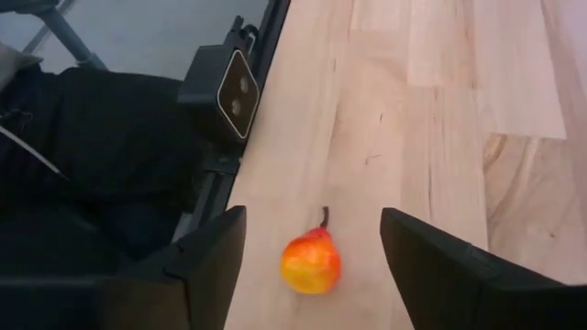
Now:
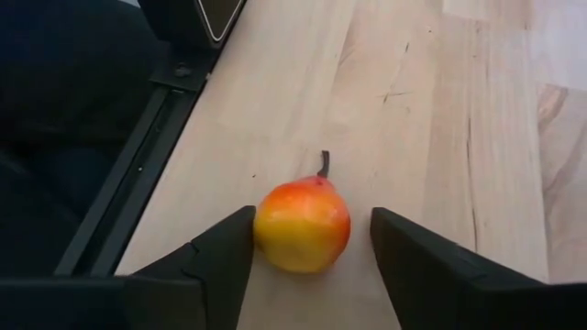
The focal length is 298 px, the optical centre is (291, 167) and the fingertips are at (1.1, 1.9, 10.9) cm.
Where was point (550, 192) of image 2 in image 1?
[493, 220]
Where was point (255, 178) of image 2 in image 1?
[280, 232]
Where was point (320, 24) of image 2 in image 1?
[315, 108]
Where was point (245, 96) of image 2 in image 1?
[267, 172]
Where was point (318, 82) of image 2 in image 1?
[317, 154]
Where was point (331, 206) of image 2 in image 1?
[327, 252]
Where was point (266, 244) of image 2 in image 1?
[288, 278]
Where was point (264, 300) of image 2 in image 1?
[290, 312]
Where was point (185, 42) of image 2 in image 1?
[223, 141]
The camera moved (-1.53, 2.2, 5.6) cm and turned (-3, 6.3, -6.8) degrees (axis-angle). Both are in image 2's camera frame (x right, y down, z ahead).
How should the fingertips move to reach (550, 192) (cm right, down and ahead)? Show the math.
Match in image 1: (493, 220)
Lens distortion: small
Without the rotation = (493, 220) rotated by (3, -6.3, 6.8) degrees = (441, 221)
Disparity in x = 441 − 550 = -109 px
Pixels from centre = 441 − 291 = 150 px
Depth = (focal length × move right − pixels from centre × move ahead) / disparity = (298 × (-1.53) − 150 × 5.6) / (-109) = (-455.94 − 840) / (-109) = -1295.94 / (-109) = 11.9 cm
Right of the camera ≈ 10.5 cm
Down from the camera ≈ 1.0 cm
From the fingertips = (right, down, depth) − fingertips = (10.5, 1.0, 11.9) − (1.1, 1.9, 10.9) = (9.4, -0.9, 1.0) cm
Would the fingertips close on that exact spot? no
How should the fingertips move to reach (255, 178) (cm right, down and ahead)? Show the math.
Match in image 1: (280, 232)
Lens distortion: small
Without the rotation = (280, 232) rotated by (3, -6.3, 6.8) degrees = (241, 213)
Disparity in y = 213 − 178 = 35 px
Pixels from centre = 213 − 167 = 46 px
Depth = (focal length × move down − pixels from centre × move ahead) / disparity = (298 × 2.2 − 46 × 5.6) / 35 = (655.6 − 257.6) / 35 = 398 / 35 = 11.4 cm
Right of the camera = (x − centre x) × depth / focal length = (255 − 291) × 11.4 / 298 = -1.4 cm
Down from the camera = (y − centre y) × depth / focal length = (178 − 167) × 11.4 / 298 = 0.4 cm
From the fingertips = (right, down, depth) − fingertips = (-1.4, 0.4, 11.4) − (1.1, 1.9, 10.9) = (-2.5, -1.5, 0.5) cm
Would the fingertips close on that exact spot? maybe
